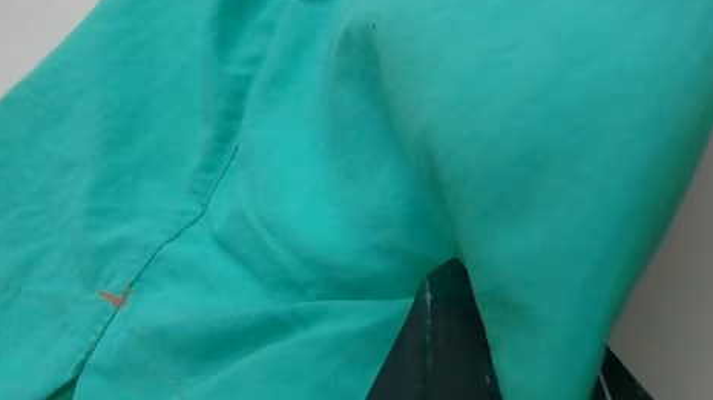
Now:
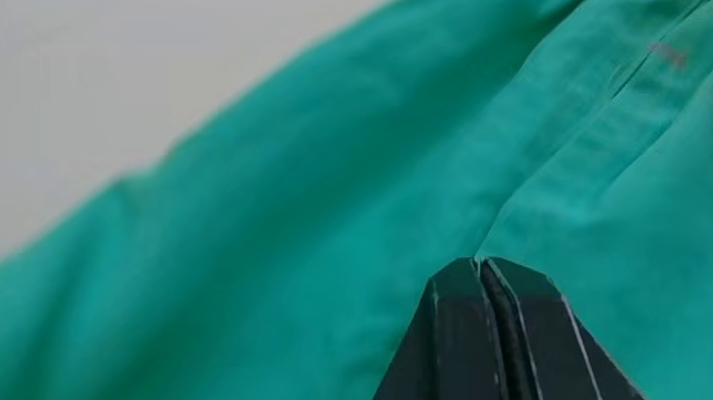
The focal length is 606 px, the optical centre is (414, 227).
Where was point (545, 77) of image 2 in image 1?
out of view
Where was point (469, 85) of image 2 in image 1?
out of view
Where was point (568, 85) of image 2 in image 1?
out of view
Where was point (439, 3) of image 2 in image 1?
out of view
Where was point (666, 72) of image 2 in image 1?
out of view
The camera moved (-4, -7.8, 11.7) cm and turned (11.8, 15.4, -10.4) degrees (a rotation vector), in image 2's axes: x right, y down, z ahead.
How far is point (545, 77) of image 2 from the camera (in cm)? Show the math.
Same point in image 1: out of view, so can't triangulate
Depth ≈ 13.3 cm
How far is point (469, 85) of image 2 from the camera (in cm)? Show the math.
Same point in image 1: out of view, so can't triangulate
Depth ≈ 13.7 cm
